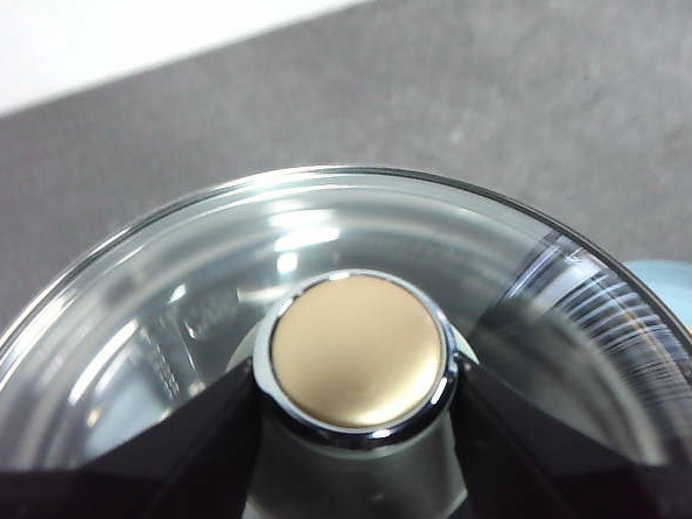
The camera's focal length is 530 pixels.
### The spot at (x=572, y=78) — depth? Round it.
56 cm

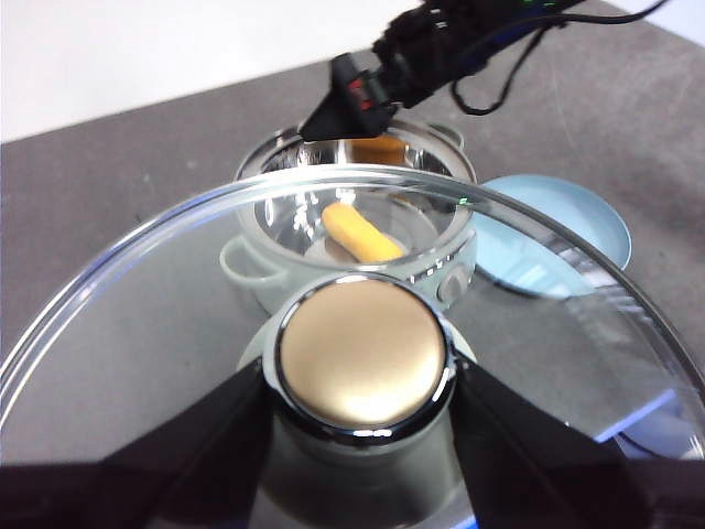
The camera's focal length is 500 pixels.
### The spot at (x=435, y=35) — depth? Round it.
39 cm

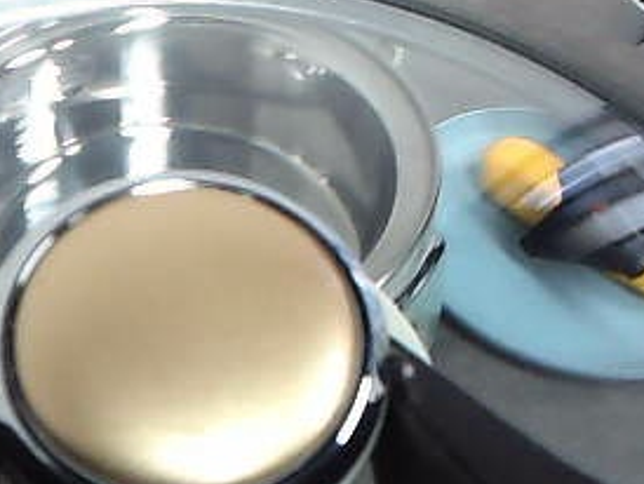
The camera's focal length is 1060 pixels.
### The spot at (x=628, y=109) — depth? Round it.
21 cm

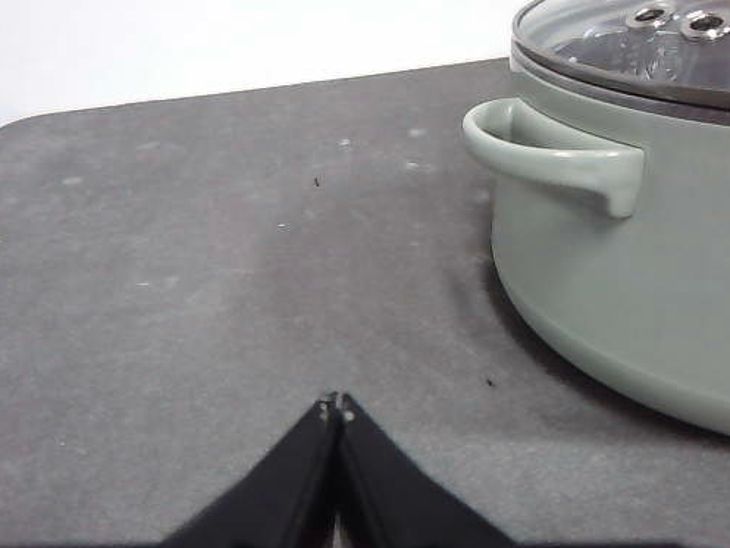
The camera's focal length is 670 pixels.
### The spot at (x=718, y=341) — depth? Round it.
23 cm

